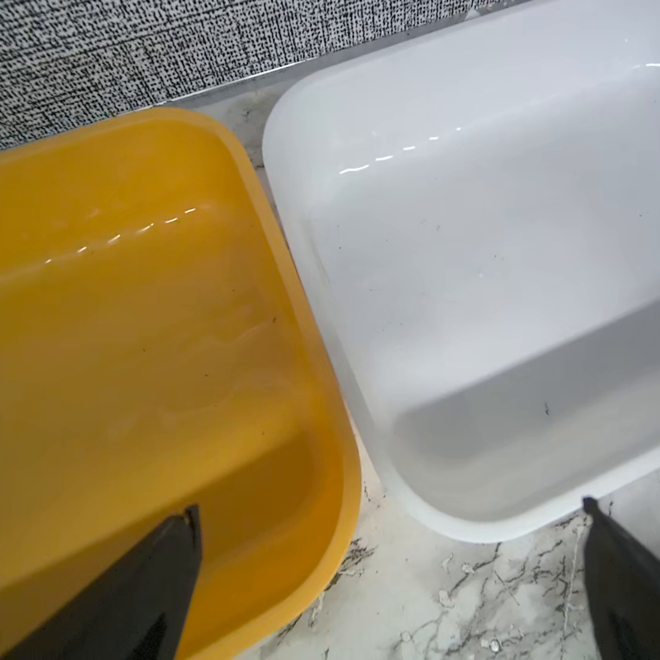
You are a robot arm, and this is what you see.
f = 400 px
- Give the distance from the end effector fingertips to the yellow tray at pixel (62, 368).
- 23.8 cm
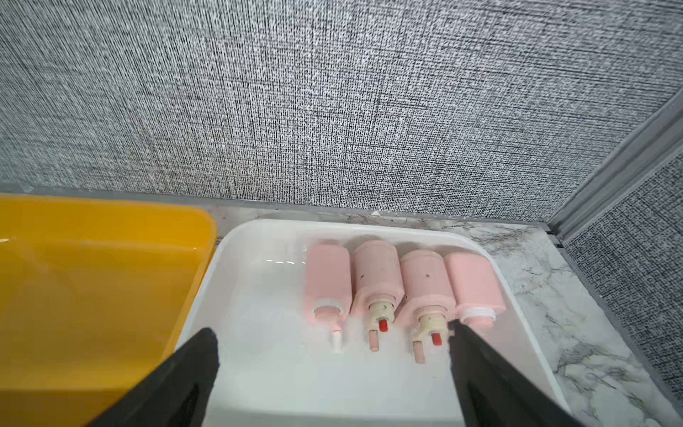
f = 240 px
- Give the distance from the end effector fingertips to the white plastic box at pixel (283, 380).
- 22.2 cm
